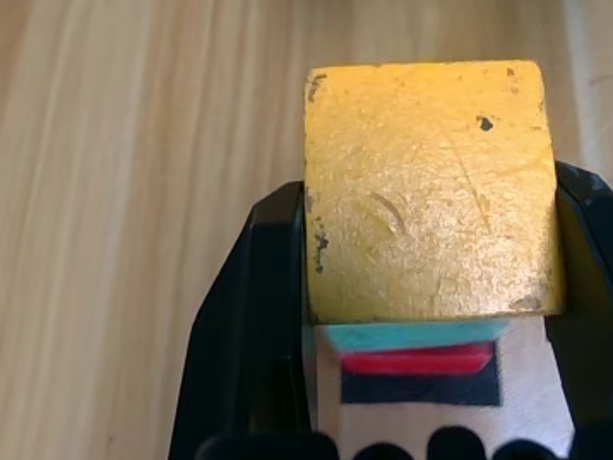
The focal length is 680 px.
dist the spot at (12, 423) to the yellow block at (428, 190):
184 millimetres
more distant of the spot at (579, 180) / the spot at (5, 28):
The spot at (5, 28)
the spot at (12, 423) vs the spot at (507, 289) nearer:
The spot at (507, 289)
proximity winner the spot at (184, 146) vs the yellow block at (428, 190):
The yellow block at (428, 190)
